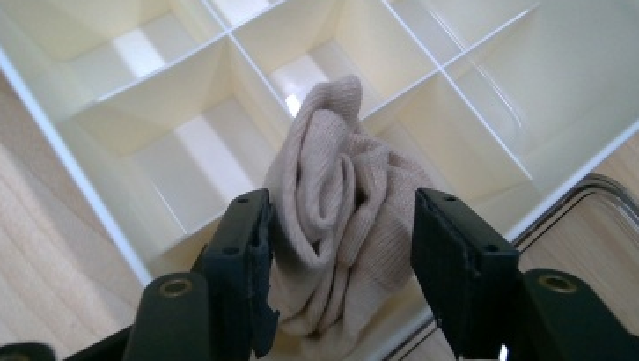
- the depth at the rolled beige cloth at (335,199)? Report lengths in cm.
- 9.7 centimeters
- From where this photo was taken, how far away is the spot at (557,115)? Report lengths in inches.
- 7.4 inches
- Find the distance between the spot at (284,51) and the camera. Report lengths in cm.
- 18.8 centimeters
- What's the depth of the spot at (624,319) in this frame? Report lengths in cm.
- 19.3 centimeters
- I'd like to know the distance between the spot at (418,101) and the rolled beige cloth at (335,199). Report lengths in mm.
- 98 millimeters
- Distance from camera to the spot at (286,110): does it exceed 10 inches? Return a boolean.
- false
